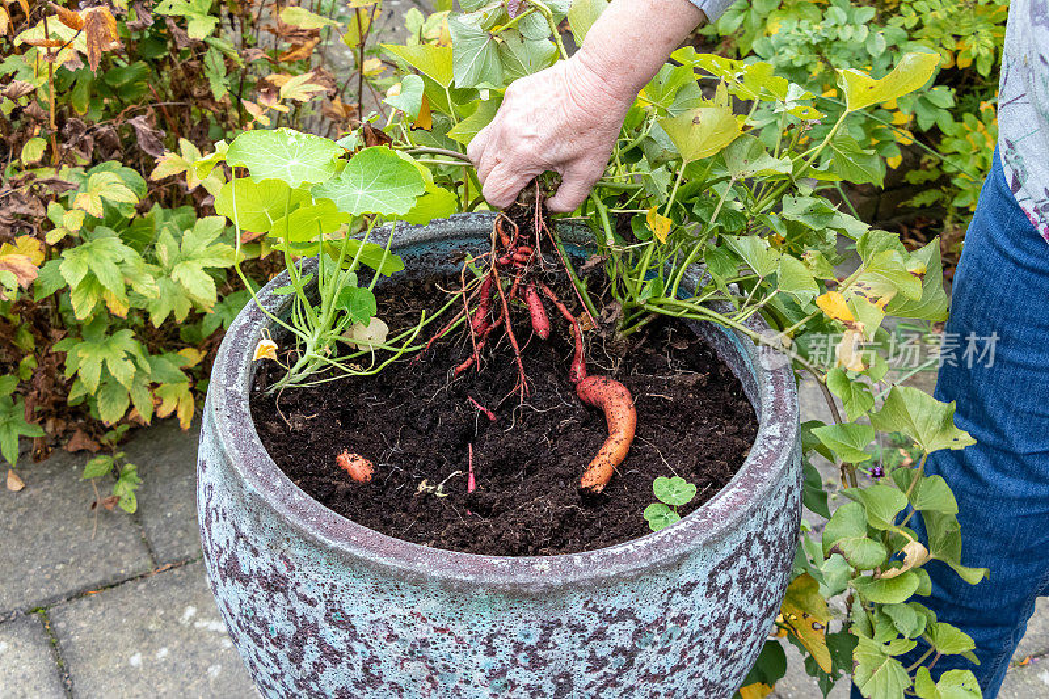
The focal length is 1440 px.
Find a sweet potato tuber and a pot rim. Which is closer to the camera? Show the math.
Sweet potato tuber: at (616, 428), depth ≈ 126.2 cm
Pot rim: at (483, 565), depth ≈ 107.5 cm
Depths: 107.5 < 126.2
Closer to the camera: pot rim
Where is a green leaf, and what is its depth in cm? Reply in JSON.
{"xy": [285, 156], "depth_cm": 117.1}
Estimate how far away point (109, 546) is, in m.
1.838
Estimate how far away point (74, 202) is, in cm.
162.6
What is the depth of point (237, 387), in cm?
123.0
